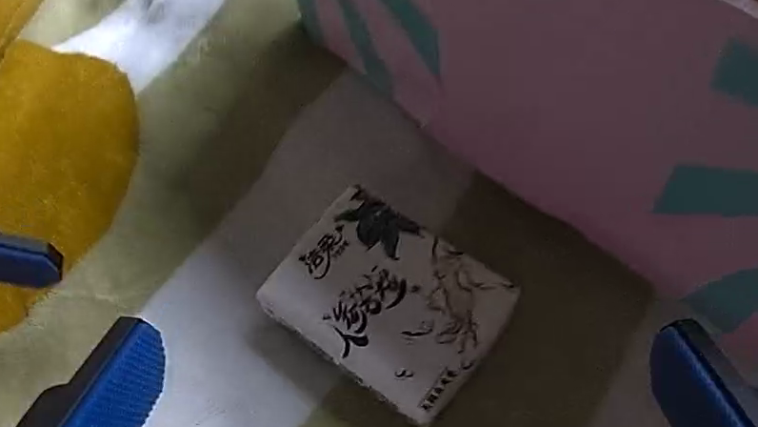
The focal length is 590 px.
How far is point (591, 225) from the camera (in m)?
0.166
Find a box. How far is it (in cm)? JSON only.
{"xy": [688, 121], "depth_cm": 11.7}
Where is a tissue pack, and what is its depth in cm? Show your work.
Pixel: (393, 302)
Endpoints: (338, 367), (437, 235)
Size in the image = sqrt((437 - 338)^2 + (367 - 235)^2) = 165 px
Real size ≈ 4.6 cm
Depth = focal length * real size / size in the image = 590 * 4.6 / 165 = 16.4 cm
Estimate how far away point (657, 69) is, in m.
0.114
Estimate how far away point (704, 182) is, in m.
0.124
